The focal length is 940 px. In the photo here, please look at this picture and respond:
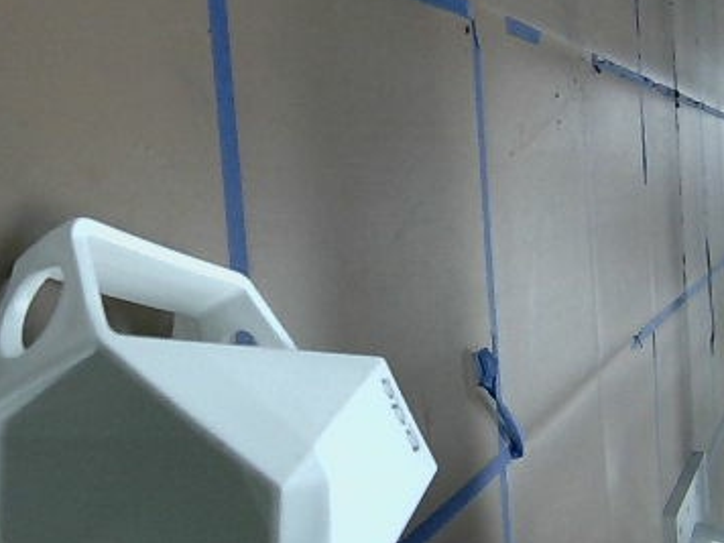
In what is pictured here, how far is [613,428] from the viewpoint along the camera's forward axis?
2.525ft

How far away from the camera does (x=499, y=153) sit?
0.53 metres

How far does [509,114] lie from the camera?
0.55 metres

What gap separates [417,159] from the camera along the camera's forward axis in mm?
418

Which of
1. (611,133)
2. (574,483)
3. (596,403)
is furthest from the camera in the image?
(611,133)

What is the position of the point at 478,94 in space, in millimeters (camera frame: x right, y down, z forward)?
(61, -92, 496)

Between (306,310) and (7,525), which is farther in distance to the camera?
(306,310)

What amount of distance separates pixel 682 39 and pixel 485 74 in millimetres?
810

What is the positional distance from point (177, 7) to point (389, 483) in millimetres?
143

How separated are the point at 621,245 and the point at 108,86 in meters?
0.65

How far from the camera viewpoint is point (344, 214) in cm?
35.1

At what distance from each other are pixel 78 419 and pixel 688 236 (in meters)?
1.14

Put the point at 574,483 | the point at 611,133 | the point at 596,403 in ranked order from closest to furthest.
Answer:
the point at 574,483 → the point at 596,403 → the point at 611,133

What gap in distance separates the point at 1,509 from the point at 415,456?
103 millimetres

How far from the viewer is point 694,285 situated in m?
1.24

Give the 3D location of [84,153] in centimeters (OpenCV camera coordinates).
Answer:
(-6.8, -2.9, 22.4)

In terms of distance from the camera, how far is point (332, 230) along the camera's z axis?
1.123ft

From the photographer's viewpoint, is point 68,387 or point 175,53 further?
point 175,53

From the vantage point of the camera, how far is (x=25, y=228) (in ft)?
0.68

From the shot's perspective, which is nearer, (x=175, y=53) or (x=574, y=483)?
(x=175, y=53)

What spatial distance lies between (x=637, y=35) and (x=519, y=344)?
1.646 ft

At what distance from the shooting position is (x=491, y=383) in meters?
0.49

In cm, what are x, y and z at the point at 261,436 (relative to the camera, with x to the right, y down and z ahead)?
(-1.8, 2.9, 16.7)
